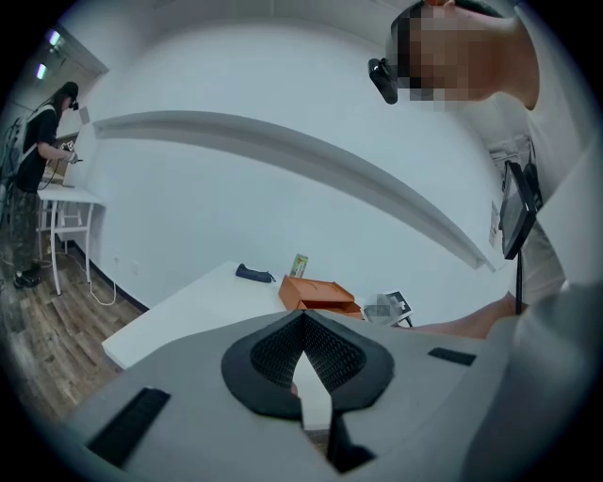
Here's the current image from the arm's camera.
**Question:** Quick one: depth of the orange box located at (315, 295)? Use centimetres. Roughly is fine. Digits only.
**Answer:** 46

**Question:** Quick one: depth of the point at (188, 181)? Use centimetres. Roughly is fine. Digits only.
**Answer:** 71

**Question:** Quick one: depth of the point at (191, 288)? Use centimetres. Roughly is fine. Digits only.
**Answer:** 34

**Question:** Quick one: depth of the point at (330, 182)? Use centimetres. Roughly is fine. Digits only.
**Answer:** 82

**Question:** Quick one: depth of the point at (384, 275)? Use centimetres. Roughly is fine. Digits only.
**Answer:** 94

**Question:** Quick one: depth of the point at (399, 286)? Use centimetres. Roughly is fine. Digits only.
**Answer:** 97

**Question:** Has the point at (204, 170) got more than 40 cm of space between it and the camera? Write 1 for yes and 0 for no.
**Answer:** 1

